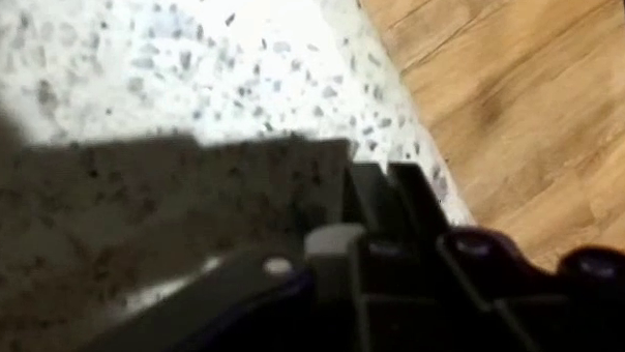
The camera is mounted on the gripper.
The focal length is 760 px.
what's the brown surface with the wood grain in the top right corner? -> a wooden floor
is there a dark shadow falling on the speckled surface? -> yes, a dark shadow covers part of the speckled surface.
At what distance from the camera does the wooden floor seen at (x=505, y=85) appear? -> 134.2 cm
Which is farther away in this picture, the point at (x=139, y=344) or the point at (x=351, y=205)? -> the point at (x=351, y=205)
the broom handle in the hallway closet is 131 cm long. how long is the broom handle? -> the broom handle is 131 cm long.
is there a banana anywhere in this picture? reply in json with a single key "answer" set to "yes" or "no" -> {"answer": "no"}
